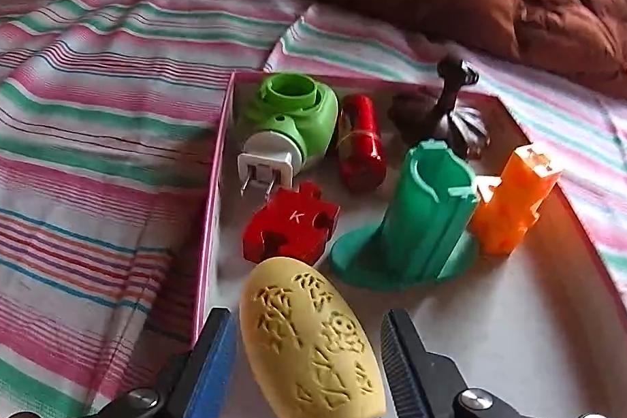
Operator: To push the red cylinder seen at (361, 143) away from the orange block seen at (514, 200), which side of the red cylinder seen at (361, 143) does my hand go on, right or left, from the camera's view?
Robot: right
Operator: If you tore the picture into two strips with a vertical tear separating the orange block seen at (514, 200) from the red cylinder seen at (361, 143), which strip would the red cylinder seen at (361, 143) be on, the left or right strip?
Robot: left
